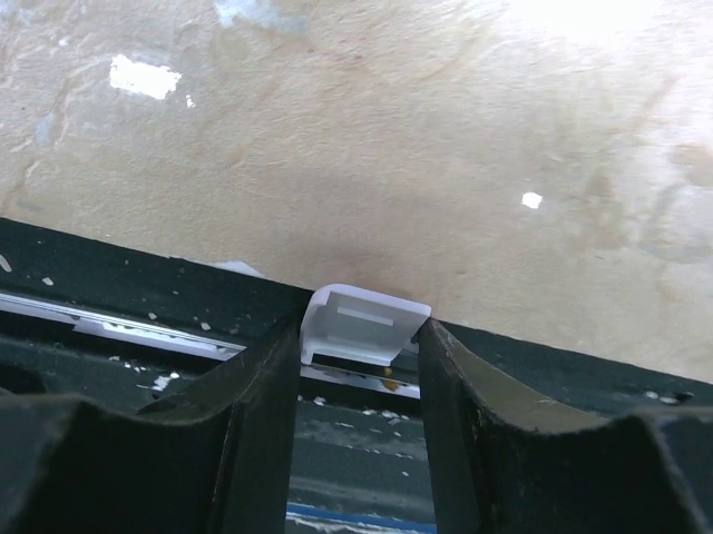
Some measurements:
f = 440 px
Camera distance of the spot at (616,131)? 11.1 centimeters
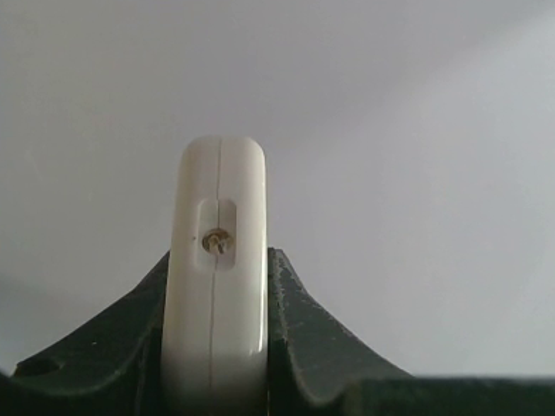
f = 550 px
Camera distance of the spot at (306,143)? 77.9 centimeters
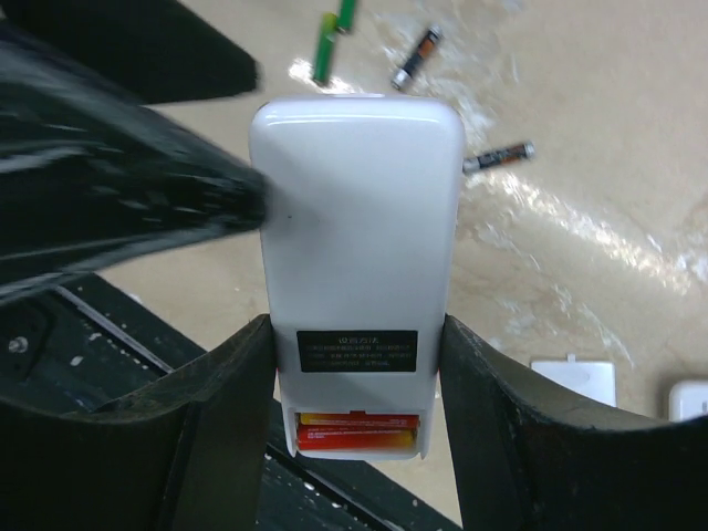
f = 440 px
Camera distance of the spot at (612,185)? 25.9 centimeters
